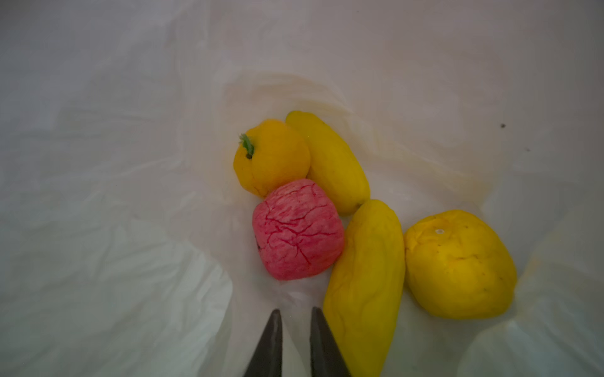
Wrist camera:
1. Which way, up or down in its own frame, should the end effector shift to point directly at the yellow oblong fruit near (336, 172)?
up
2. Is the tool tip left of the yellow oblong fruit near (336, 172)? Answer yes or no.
yes
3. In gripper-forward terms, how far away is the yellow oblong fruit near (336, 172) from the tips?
9.5 cm
